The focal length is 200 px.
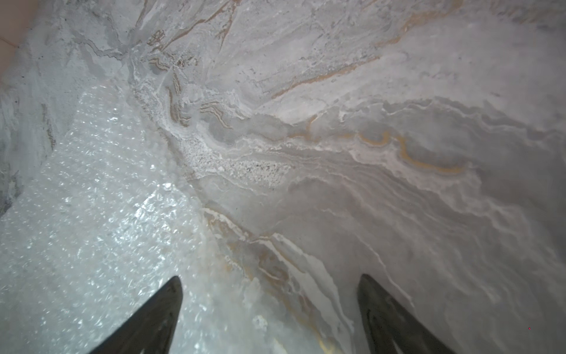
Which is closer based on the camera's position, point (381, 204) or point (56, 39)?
point (381, 204)

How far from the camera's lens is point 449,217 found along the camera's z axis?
9.2 cm

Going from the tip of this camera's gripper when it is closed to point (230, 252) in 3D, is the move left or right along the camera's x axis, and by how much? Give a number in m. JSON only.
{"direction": "left", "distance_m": 0.028}

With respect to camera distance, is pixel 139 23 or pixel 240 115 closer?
pixel 240 115

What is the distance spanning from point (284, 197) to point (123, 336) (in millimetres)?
88

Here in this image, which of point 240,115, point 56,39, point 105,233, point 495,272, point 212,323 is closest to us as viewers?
point 495,272

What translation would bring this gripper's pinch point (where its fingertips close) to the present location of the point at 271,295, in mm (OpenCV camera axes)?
(-1, 14, 18)

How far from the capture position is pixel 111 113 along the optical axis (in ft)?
0.696

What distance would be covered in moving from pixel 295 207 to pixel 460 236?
0.077m

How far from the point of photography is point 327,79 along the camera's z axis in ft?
0.422

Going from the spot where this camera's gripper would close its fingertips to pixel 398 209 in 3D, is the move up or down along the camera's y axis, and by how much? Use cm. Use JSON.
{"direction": "up", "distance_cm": 3.4}

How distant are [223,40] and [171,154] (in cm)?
10.2

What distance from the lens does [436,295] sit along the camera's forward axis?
3.45 inches

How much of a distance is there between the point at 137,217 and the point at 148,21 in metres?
0.207

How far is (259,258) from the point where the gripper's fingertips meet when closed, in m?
0.027

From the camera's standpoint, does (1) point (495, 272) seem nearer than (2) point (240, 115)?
Yes

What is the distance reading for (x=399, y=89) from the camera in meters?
0.111

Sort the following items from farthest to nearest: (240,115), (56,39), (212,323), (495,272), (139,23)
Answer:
(56,39) > (139,23) > (240,115) > (212,323) > (495,272)

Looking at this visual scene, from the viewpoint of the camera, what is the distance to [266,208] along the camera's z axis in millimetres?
125

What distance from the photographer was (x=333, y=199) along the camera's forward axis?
11.2 cm

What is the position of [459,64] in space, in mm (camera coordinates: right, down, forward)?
(98, -53, 103)

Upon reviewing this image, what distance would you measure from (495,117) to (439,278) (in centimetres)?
7.5

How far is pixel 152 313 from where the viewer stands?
7.2 centimetres

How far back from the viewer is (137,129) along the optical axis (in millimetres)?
190

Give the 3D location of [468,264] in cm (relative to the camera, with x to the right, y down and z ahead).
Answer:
(8.6, 3.7, 8.6)

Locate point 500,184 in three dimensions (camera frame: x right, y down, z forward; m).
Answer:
(0.101, 0.004, 0.088)
